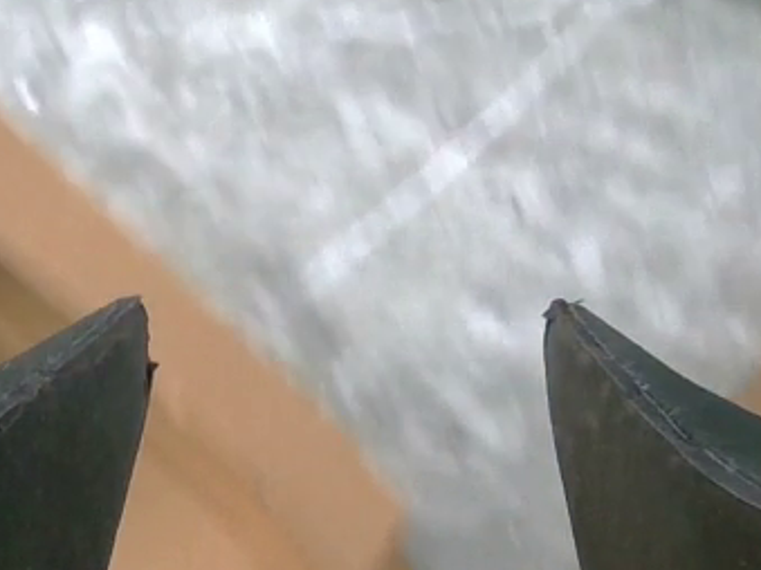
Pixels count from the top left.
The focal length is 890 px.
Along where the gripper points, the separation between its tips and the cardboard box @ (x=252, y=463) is 0.018 metres.
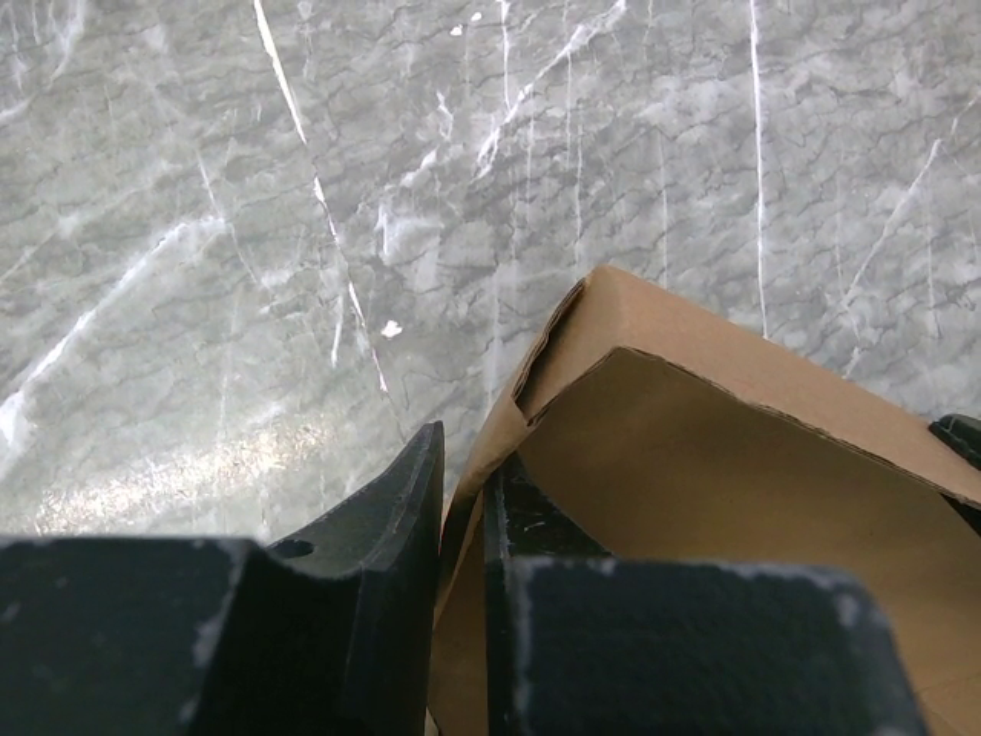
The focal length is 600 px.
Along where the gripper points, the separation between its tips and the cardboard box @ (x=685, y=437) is 0.017 metres.
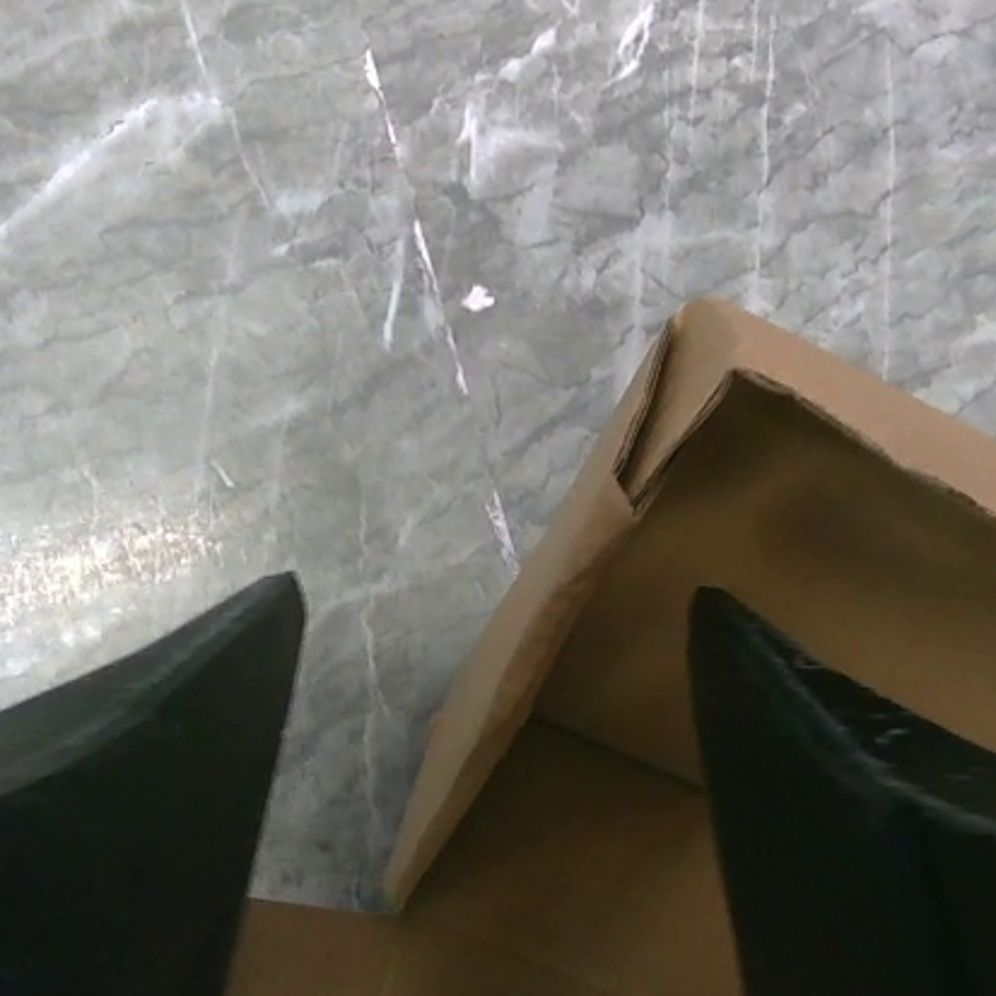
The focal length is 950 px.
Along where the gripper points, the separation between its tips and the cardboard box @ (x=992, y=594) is 0.009 metres.
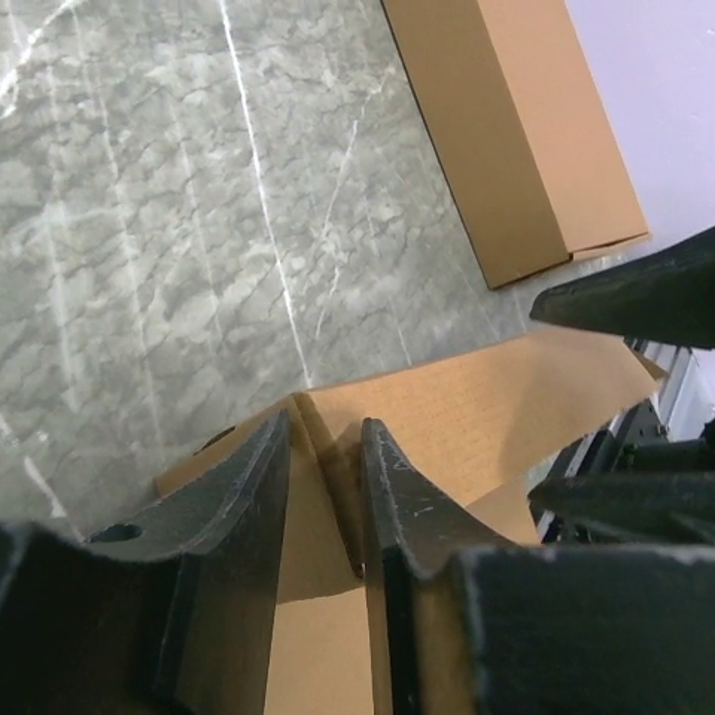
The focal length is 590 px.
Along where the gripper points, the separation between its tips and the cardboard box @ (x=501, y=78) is 0.291 metres.
